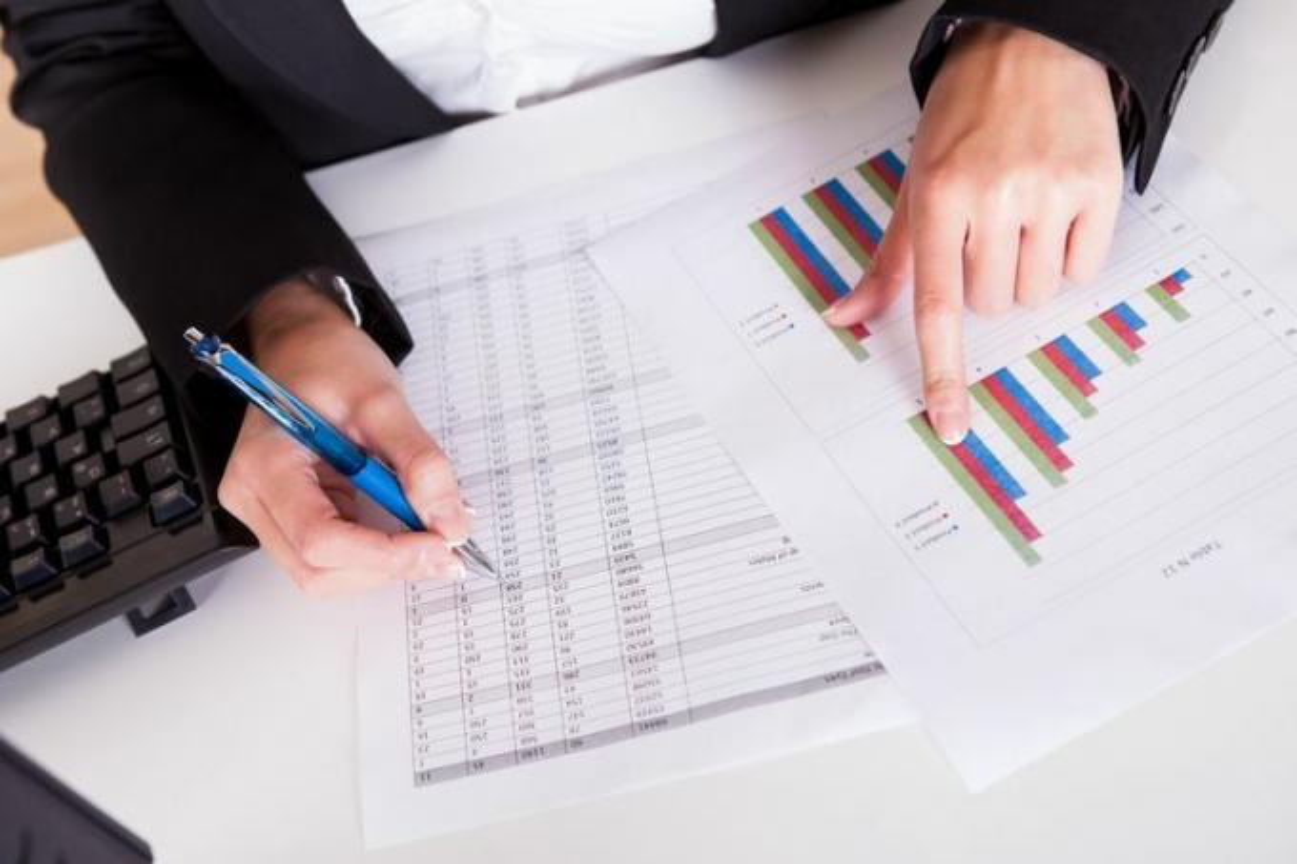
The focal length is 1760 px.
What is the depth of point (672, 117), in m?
0.77
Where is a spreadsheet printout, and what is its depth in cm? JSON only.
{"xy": [582, 550], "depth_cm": 64.9}
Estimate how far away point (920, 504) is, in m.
0.62
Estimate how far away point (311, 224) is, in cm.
73.9
